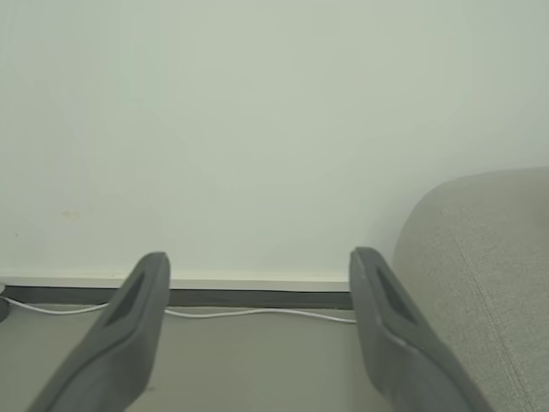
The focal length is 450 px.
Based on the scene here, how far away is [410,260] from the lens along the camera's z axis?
0.51 m

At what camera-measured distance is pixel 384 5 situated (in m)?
0.60

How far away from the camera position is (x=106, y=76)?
2.228 feet

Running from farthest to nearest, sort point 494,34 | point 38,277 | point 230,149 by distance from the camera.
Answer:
point 38,277
point 230,149
point 494,34

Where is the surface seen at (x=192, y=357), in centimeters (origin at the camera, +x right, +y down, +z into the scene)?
(-14.5, 26.4, 76.4)

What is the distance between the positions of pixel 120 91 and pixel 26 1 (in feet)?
0.57

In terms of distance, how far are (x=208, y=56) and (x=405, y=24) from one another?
275 mm

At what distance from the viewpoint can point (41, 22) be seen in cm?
64.6

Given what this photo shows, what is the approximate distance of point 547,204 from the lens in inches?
17.36

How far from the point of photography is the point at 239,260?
0.84 meters

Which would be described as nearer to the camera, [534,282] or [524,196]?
[534,282]

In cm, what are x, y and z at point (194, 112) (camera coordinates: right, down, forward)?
(-12.6, -14.6, 69.7)

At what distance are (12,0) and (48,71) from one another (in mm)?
106

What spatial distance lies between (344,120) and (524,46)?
251 mm

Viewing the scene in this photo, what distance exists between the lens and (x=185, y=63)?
660 mm

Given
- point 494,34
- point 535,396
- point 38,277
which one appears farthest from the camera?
point 38,277

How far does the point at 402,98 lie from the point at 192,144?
0.33 metres

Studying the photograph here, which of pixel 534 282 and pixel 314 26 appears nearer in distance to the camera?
pixel 534 282

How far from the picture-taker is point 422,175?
721 millimetres

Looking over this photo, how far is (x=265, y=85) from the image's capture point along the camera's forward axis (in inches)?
26.24

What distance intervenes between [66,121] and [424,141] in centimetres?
56.7

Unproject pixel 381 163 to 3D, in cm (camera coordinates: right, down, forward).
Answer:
(16.5, -6.7, 71.4)

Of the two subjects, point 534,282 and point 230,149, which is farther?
point 230,149
